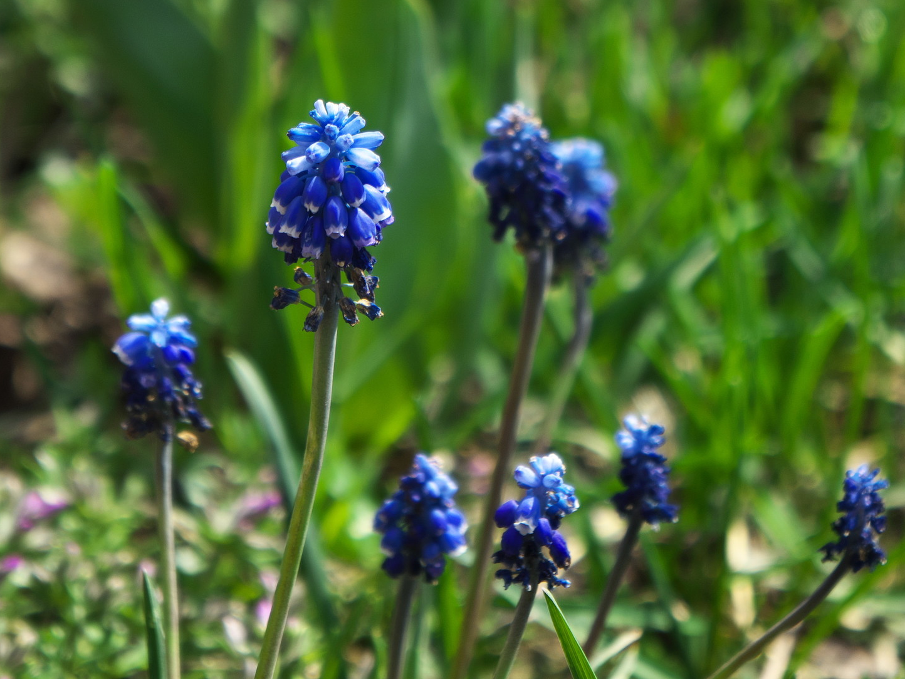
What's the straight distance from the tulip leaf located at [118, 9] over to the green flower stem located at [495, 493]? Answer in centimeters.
19.7
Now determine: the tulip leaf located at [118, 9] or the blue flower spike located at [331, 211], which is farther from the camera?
tulip leaf
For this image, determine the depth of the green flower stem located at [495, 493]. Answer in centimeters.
42.9
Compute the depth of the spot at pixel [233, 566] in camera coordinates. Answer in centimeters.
48.9
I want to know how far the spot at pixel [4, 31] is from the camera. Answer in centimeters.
69.2
